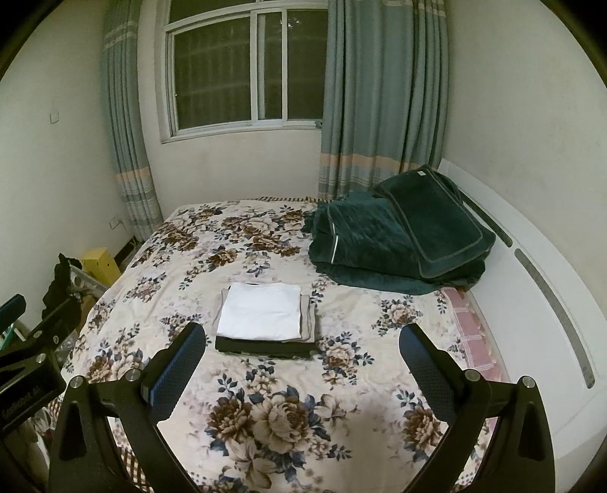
Q: Should a claim that the small white garment at [256, 312] takes up less space than the dark green cloth at [409, 237] be corrected?
A: No.
Q: If both sat the same distance from one lamp, which of the small white garment at [256, 312] or the dark green cloth at [409, 237] would cast the larger shadow?
A: The dark green cloth.
Q: Is a right pan the correct fix for the dark green cloth at [409, 237] being off-centre?
A: Yes.
